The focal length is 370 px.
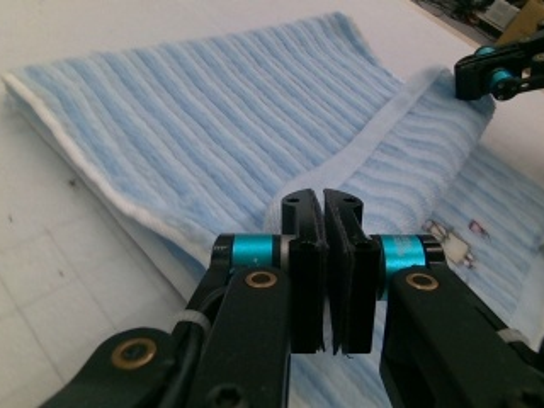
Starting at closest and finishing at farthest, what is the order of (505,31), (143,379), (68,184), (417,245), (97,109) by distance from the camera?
(143,379) → (417,245) → (68,184) → (97,109) → (505,31)

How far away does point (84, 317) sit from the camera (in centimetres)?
13.0

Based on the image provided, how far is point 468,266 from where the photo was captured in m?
0.198

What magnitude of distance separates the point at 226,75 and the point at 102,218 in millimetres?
127

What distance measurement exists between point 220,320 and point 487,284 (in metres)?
0.184

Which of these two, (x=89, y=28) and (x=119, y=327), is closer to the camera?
(x=119, y=327)

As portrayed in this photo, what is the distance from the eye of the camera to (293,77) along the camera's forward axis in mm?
264

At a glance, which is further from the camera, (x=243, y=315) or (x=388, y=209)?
(x=388, y=209)

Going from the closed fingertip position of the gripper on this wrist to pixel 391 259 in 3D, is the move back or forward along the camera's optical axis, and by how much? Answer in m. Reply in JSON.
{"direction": "back", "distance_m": 0.033}

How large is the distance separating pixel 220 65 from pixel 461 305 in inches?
8.58

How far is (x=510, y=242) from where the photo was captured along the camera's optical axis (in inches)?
8.82

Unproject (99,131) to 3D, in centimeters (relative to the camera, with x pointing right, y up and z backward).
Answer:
(-8.1, 3.4, -17.6)

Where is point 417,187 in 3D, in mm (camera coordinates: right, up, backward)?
(78, 9, -195)

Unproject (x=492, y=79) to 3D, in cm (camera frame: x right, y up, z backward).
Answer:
(14.5, 8.2, -23.7)

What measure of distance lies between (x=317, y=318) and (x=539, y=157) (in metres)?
0.334

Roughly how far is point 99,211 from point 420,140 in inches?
7.20

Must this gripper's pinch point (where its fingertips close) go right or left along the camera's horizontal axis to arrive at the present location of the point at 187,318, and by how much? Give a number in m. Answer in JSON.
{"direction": "left", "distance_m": 0.028}

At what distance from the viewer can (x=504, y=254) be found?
0.705 ft

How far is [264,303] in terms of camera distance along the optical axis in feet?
0.212

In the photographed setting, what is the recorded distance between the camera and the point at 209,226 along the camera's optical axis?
0.531 feet

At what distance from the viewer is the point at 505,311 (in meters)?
0.186

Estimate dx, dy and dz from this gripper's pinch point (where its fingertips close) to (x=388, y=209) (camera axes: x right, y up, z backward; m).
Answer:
(0.044, 0.005, -0.067)

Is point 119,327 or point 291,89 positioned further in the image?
point 291,89

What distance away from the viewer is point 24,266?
0.445 feet

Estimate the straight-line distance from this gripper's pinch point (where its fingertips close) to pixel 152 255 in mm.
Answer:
72

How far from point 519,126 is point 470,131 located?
15.3cm

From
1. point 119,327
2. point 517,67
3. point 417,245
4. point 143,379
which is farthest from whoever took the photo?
point 517,67
